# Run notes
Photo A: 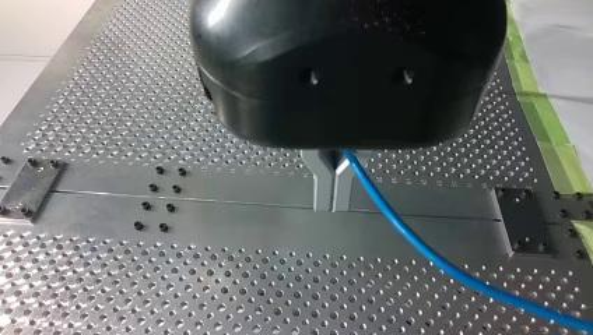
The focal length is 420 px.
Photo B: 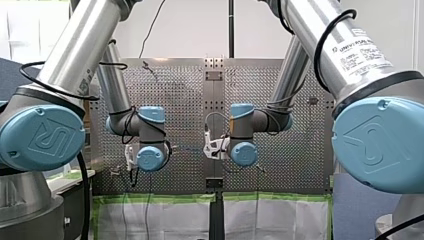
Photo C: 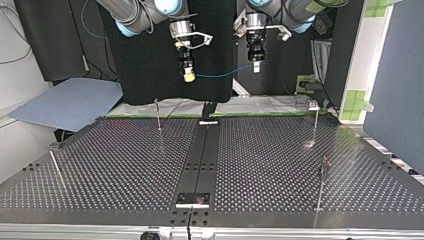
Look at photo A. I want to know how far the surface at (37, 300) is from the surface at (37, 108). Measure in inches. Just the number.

13.1

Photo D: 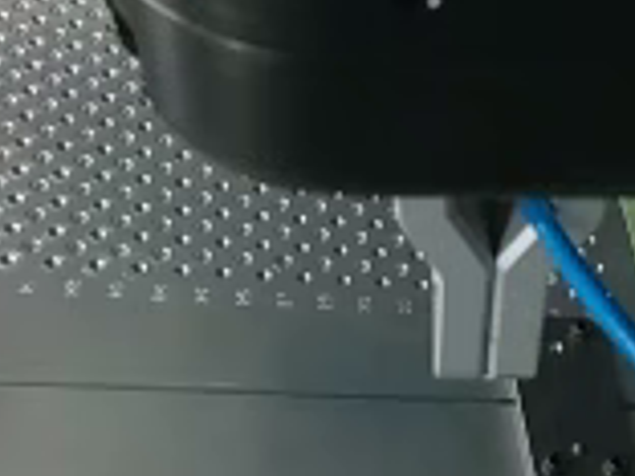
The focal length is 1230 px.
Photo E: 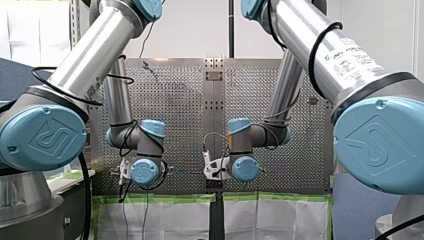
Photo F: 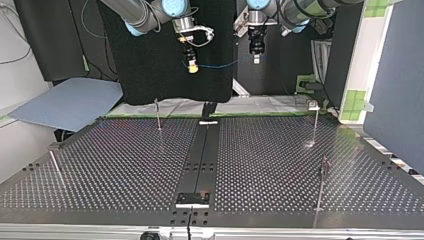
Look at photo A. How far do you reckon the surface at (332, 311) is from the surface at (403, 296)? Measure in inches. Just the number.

3.2

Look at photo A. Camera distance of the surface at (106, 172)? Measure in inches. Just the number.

22.4

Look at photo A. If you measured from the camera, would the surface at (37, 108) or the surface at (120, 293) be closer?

surface at (120, 293)

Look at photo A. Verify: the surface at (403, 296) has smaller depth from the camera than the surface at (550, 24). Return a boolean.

True

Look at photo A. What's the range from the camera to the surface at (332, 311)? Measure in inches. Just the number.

17.9

